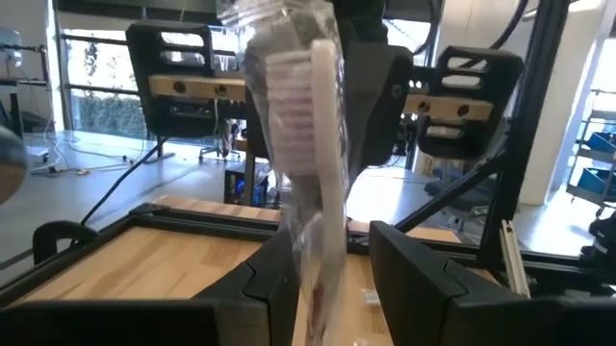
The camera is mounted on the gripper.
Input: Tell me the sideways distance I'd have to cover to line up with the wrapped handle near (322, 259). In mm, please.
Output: left by 7
